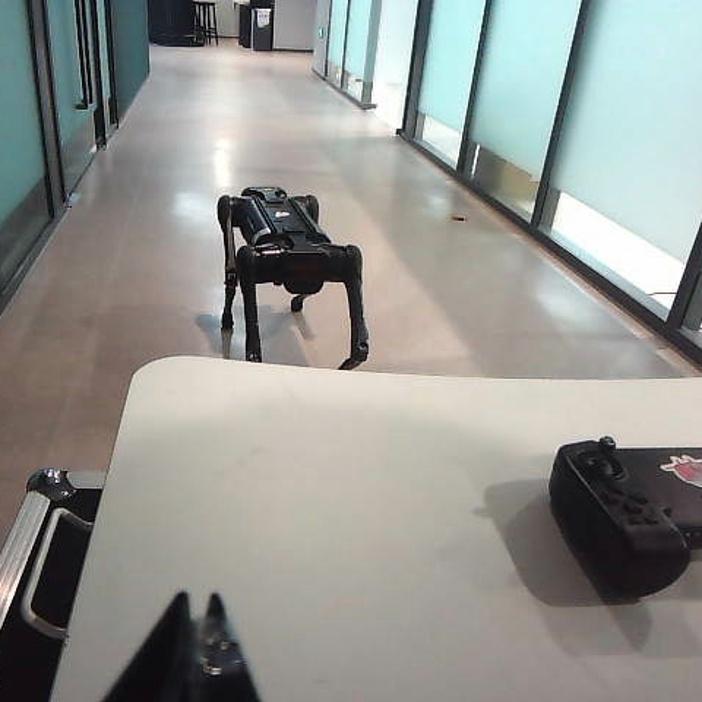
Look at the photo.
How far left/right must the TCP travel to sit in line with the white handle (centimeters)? Around 10.6 cm left.
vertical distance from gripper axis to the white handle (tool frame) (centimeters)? 24.0 cm down in the tool frame.
